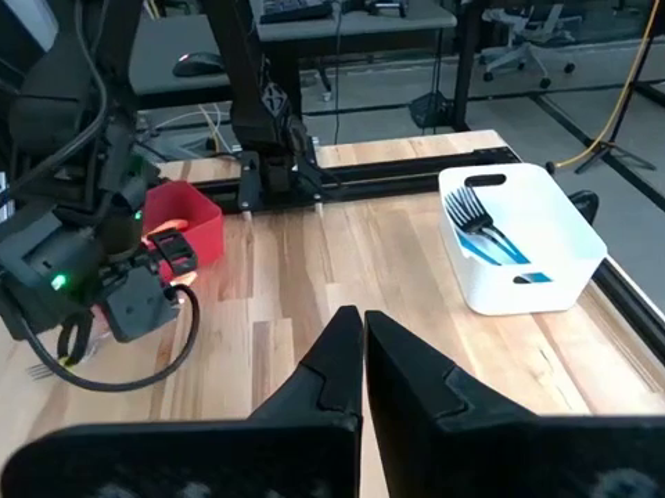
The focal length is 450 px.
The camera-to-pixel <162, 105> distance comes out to 985 mm.
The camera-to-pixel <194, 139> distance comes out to 2662 mm.
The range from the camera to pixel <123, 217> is 353 mm.
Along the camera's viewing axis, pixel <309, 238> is 626 mm out.
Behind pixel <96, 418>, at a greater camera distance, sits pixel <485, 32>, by 2935 mm.
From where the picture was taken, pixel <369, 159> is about 784 mm away.
